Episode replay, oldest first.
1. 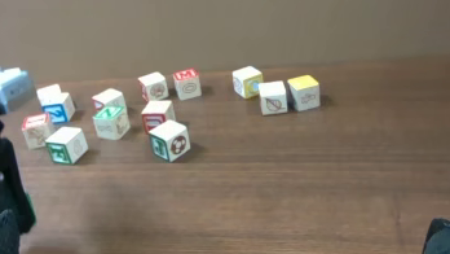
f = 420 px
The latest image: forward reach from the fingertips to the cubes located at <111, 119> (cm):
35.9
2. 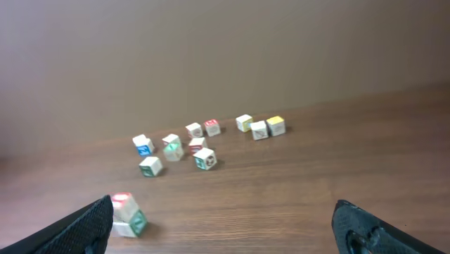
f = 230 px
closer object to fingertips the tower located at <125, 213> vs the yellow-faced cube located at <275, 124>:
tower
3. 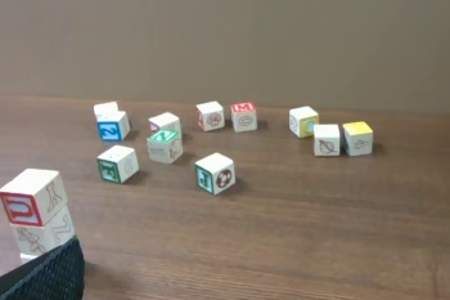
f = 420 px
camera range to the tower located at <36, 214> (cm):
30.3
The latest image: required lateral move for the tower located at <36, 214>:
left
